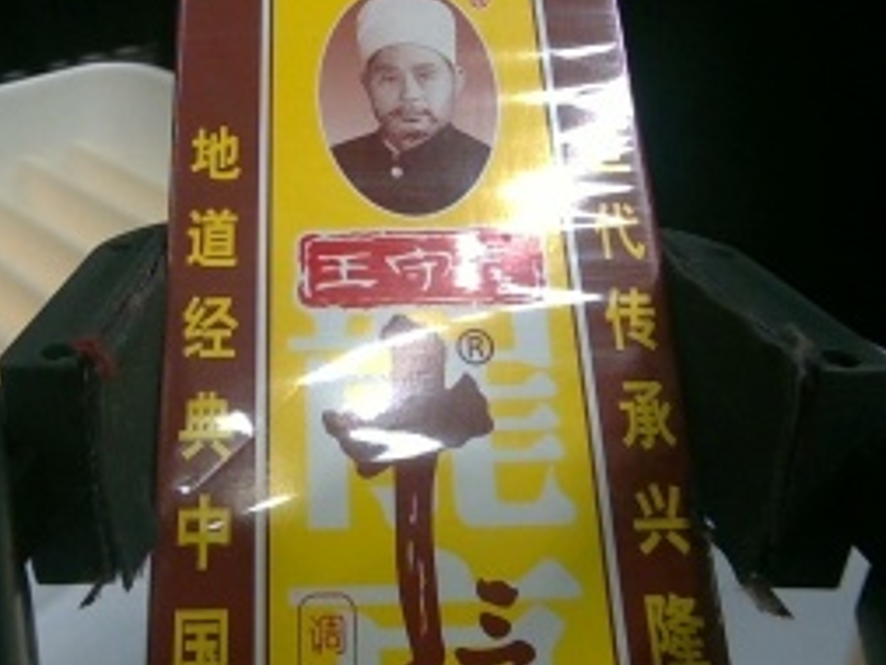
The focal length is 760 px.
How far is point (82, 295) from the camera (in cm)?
7.3
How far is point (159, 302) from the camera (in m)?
0.076
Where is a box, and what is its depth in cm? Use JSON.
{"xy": [428, 519], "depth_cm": 7.3}
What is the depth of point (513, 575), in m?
0.072
